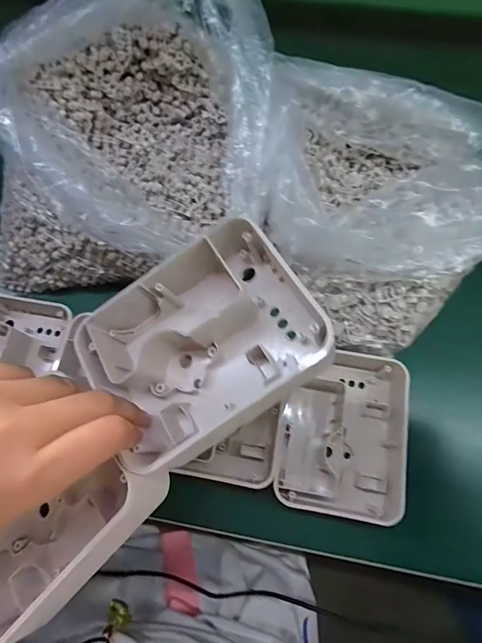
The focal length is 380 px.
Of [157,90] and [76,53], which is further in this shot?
[157,90]

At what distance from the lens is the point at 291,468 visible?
0.325 m

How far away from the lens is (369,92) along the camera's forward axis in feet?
1.087

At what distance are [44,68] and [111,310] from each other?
0.260 m

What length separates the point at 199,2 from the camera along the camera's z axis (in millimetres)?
290

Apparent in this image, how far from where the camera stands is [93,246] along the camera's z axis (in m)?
0.332

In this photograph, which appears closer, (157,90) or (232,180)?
(232,180)

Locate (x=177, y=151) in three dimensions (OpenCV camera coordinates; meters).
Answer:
(-0.061, -0.164, 0.367)

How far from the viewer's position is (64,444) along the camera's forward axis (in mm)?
158

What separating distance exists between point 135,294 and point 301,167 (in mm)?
165

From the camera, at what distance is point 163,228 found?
0.329 metres

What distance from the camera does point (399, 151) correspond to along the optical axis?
37.1 centimetres

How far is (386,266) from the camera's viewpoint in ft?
1.009

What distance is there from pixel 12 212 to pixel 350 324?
31.5 centimetres

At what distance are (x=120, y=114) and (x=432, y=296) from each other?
340 millimetres

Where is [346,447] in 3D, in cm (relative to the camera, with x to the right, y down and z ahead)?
(9.2, 10.9, 33.0)

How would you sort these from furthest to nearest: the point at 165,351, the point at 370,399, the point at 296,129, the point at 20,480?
the point at 370,399
the point at 296,129
the point at 165,351
the point at 20,480

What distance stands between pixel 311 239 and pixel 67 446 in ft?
0.759

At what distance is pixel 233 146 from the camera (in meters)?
0.309

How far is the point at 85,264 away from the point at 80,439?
0.230m

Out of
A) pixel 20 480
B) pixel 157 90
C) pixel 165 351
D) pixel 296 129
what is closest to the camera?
pixel 20 480

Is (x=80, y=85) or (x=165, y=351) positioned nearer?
(x=165, y=351)

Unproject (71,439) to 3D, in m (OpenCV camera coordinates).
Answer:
(-0.072, 0.050, 0.161)
